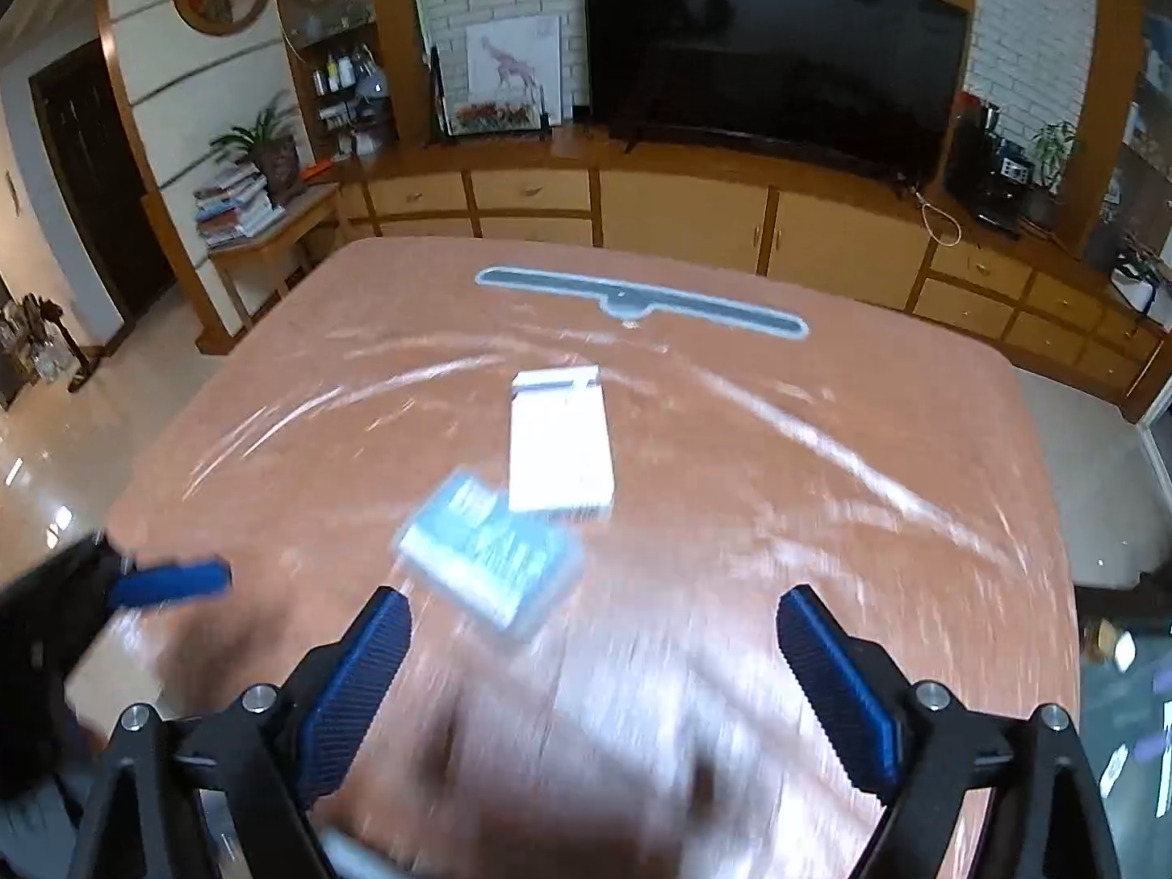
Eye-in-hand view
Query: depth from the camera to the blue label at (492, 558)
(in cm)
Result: 21.1
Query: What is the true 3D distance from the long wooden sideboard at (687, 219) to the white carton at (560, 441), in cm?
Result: 144.6
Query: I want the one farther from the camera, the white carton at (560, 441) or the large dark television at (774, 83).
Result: large dark television
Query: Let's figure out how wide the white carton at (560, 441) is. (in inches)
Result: 2.1
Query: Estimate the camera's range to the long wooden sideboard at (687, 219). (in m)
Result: 1.440
